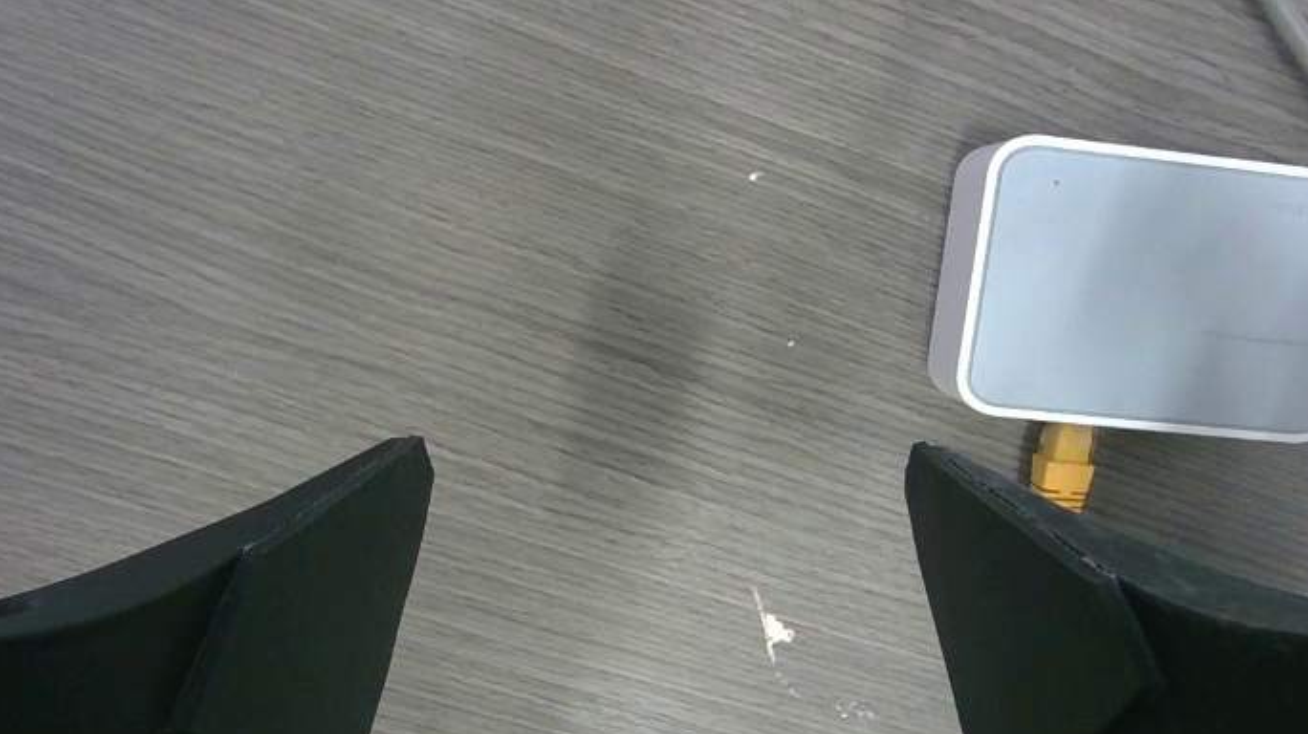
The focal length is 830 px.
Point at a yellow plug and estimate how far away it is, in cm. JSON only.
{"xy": [1060, 465], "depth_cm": 21.7}
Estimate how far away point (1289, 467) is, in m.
0.24
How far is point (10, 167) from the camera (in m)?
0.21
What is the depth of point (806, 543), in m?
0.23
